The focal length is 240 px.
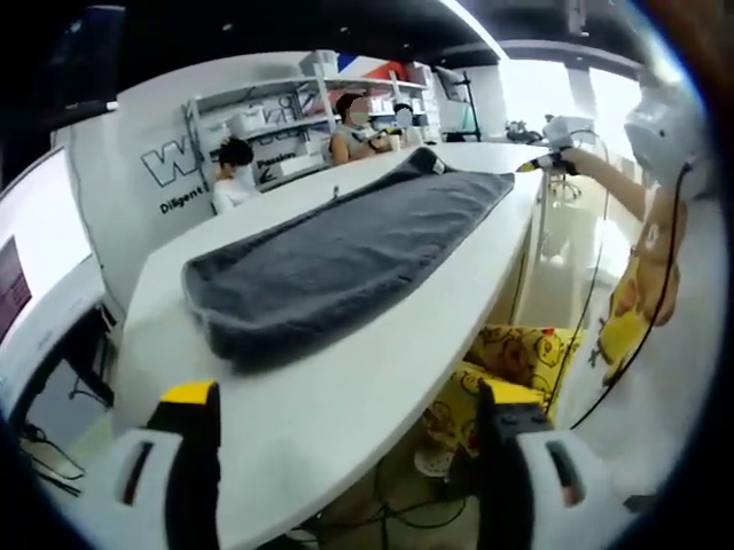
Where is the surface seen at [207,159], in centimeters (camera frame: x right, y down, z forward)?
(-153.7, -116.6, 186.0)

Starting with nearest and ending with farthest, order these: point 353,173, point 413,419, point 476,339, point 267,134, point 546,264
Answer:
point 413,419 → point 476,339 → point 353,173 → point 546,264 → point 267,134

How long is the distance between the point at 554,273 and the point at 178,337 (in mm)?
2060

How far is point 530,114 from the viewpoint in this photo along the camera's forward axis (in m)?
3.528

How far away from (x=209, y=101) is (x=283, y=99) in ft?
4.784

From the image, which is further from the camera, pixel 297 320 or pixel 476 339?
pixel 476 339

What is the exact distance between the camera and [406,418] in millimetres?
130

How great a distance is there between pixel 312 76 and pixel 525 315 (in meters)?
3.766

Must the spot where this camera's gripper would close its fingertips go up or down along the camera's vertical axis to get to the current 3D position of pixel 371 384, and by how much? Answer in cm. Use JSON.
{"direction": "down", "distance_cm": 2.5}

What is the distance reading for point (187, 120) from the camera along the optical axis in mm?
1930

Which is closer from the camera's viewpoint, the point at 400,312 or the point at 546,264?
the point at 400,312

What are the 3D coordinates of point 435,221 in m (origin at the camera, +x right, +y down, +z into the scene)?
(0.114, -0.082, 0.349)

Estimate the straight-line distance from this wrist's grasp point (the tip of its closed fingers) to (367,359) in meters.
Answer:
0.054

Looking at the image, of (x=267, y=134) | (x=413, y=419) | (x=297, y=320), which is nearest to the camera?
(x=413, y=419)

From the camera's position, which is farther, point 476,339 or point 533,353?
point 476,339

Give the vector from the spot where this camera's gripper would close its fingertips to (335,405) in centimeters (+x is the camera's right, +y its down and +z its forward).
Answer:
(-1.4, 3.7, 2.2)

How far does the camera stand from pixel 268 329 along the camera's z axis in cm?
18.8

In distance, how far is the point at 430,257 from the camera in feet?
0.872

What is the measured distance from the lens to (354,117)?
5.815ft

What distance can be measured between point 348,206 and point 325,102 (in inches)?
116.59

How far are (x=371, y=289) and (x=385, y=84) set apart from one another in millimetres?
4663

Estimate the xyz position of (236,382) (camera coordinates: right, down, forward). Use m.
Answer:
(-0.106, 0.092, 0.175)

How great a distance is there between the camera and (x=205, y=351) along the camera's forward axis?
214mm

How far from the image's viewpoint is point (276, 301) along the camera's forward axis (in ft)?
0.815

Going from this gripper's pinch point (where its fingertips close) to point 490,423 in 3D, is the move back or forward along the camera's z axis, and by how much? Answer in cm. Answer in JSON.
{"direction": "back", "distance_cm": 5.5}

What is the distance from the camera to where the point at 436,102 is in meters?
4.440

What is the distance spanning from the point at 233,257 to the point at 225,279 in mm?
66
